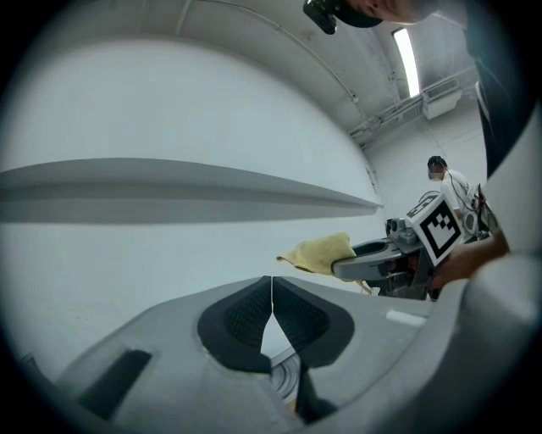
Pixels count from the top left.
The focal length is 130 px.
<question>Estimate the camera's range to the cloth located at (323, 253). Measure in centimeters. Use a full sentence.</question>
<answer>The cloth located at (323, 253) has a depth from the camera of 19.3 centimeters.</answer>
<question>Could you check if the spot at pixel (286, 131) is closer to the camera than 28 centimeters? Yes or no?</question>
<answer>no</answer>
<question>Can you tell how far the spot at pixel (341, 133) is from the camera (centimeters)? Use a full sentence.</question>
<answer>The spot at pixel (341, 133) sits 180.5 centimeters from the camera.</answer>
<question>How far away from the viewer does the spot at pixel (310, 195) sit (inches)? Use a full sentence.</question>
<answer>From where the picture was taken, the spot at pixel (310, 195) is about 34.0 inches away.</answer>
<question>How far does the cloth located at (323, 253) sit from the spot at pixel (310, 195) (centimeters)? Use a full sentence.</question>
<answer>The spot at pixel (310, 195) and the cloth located at (323, 253) are 72.2 centimeters apart.</answer>
